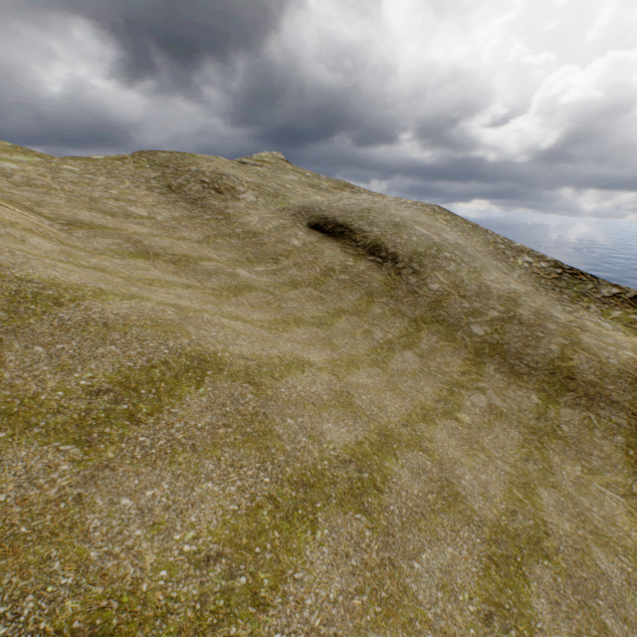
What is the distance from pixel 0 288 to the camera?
237 inches

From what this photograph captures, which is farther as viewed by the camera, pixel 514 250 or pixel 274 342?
pixel 514 250

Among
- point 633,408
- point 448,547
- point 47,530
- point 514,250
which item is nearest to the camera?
point 47,530

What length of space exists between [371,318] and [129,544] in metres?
13.6

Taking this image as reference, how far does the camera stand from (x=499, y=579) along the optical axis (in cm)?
597

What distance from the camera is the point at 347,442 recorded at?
6992mm

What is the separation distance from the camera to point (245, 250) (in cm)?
1912

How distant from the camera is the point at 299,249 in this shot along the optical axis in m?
20.8

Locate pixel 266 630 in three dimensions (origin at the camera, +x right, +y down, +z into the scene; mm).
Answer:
(-587, 3505, 3578)

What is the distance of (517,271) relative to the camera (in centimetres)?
3183

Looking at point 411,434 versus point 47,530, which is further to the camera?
point 411,434

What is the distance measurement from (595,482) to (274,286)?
14320 mm

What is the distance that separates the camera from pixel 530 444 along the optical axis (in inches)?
431

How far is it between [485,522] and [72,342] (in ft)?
29.9

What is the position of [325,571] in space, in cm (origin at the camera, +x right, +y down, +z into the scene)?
(10, 356, 447)

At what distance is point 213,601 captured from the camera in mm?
3572

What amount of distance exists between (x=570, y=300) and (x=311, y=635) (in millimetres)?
37569

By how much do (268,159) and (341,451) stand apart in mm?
53236

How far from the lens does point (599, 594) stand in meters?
6.69

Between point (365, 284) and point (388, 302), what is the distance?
6.14 ft

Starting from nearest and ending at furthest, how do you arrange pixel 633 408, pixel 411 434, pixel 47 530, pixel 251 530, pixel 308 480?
1. pixel 47 530
2. pixel 251 530
3. pixel 308 480
4. pixel 411 434
5. pixel 633 408

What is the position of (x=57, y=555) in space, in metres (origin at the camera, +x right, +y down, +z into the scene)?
(-2.75, 2.50, 3.35)

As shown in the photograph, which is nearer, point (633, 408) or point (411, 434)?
point (411, 434)
